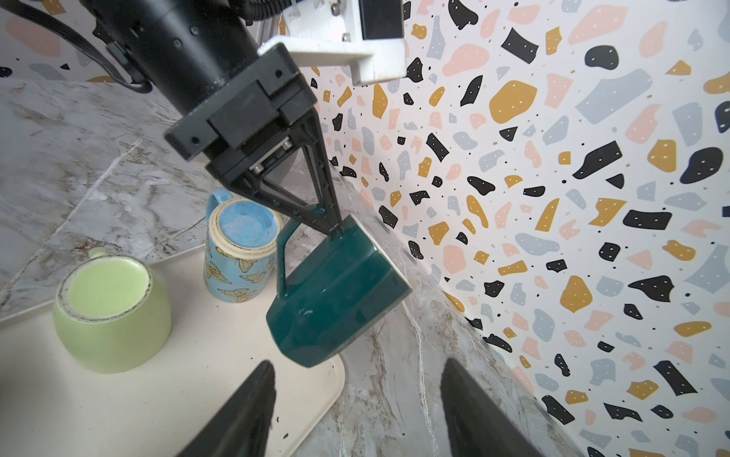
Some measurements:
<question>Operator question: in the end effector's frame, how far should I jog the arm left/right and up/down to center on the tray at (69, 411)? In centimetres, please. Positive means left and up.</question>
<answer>[+26.2, -15.9]</answer>
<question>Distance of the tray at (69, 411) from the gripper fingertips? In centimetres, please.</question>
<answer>31.6</answer>
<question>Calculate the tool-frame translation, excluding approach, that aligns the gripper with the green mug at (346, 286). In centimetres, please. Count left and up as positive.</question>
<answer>[+0.8, -3.5]</answer>
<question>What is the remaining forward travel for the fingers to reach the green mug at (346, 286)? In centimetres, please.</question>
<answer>8.9</answer>
